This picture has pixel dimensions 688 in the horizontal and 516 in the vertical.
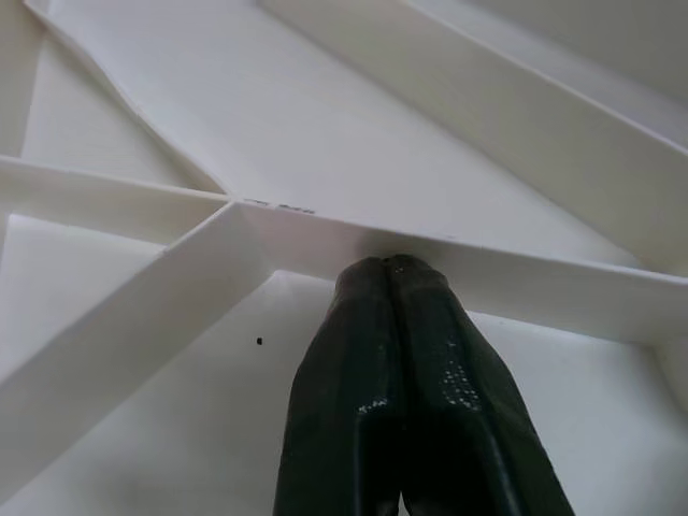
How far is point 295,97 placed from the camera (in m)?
0.154

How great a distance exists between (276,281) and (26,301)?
0.229 feet

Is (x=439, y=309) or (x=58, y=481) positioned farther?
(x=58, y=481)

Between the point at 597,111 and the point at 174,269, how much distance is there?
0.113 metres

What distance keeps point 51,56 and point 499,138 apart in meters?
0.171

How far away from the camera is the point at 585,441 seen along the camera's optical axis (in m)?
0.098

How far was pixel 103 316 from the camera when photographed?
9.0 centimetres

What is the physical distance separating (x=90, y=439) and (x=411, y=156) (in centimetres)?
11.7

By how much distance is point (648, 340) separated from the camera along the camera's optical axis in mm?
105

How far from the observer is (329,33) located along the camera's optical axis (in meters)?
0.164

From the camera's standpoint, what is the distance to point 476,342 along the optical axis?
2.58 inches

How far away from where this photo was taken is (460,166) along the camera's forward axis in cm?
13.6

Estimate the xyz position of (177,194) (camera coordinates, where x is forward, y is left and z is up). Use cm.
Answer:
(9.9, 3.9, 1.4)

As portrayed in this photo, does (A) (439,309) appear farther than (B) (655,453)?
No

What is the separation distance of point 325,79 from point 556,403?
0.126 metres

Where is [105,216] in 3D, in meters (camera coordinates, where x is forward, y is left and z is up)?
(0.121, 0.067, 0.011)

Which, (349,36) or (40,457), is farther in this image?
(349,36)

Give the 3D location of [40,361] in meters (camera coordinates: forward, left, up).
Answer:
(0.086, 0.061, -0.021)

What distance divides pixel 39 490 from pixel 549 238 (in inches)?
5.54

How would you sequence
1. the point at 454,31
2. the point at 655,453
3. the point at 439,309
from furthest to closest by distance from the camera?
the point at 454,31, the point at 655,453, the point at 439,309

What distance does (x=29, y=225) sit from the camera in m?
0.131

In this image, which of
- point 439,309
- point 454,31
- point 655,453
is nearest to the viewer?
point 439,309

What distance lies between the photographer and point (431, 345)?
62 millimetres
